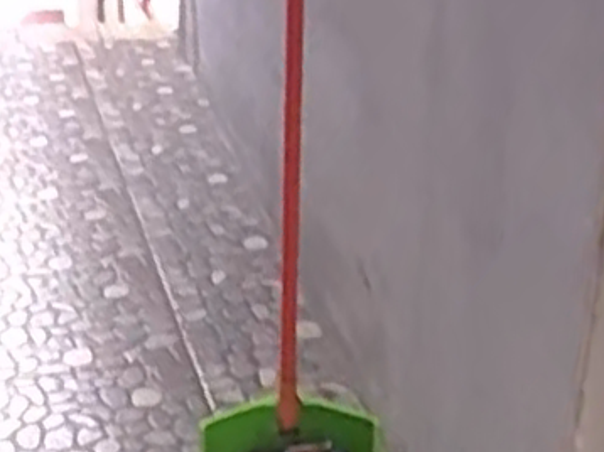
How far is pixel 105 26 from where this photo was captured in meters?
2.62

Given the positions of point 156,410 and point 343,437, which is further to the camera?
point 156,410

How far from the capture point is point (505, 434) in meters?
1.14

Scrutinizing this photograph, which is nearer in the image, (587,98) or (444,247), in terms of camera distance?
(587,98)

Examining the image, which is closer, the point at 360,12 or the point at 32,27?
the point at 360,12

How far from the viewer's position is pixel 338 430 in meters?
1.51

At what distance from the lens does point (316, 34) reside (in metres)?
1.62

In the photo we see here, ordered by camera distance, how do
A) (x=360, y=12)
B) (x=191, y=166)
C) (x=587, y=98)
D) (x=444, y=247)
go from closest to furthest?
(x=587, y=98) → (x=444, y=247) → (x=360, y=12) → (x=191, y=166)

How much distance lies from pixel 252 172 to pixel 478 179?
132.2 cm

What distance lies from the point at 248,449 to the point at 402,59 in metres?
0.58

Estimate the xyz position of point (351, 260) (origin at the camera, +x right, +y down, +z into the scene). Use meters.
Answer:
(0.075, 0.052, 1.682)

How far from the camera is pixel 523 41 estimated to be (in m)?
1.09

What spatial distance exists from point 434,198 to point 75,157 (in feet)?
4.10

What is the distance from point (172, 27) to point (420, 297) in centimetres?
158.0

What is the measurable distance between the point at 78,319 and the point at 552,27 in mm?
1162

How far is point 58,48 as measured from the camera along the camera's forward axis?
2542 millimetres

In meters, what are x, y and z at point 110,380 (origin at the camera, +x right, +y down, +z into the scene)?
(-0.299, 0.241, 1.736)

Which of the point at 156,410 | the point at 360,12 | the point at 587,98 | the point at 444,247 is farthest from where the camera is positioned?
the point at 156,410

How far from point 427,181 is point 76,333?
784 millimetres

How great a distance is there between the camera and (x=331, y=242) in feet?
5.80

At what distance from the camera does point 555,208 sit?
1.03 m

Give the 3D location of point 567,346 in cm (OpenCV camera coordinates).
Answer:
(23.8, 10.8, 100.2)

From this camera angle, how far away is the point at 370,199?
5.248ft
